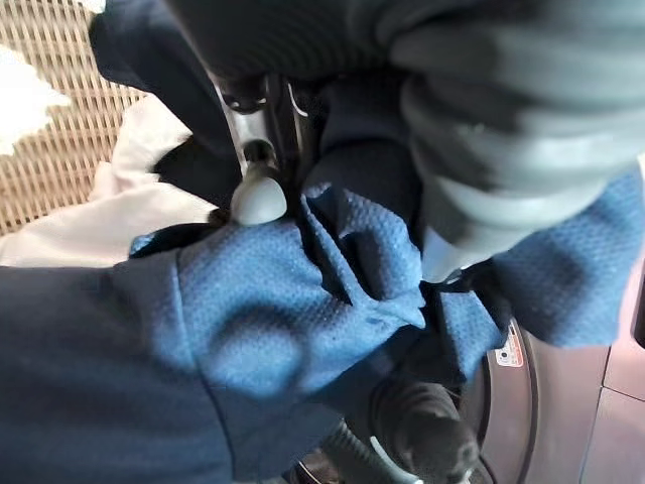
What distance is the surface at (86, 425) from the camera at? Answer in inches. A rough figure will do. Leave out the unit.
3
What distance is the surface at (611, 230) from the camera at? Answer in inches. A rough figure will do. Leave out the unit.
3
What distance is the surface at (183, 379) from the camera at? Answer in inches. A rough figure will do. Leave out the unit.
3
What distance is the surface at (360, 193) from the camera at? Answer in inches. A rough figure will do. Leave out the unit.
3
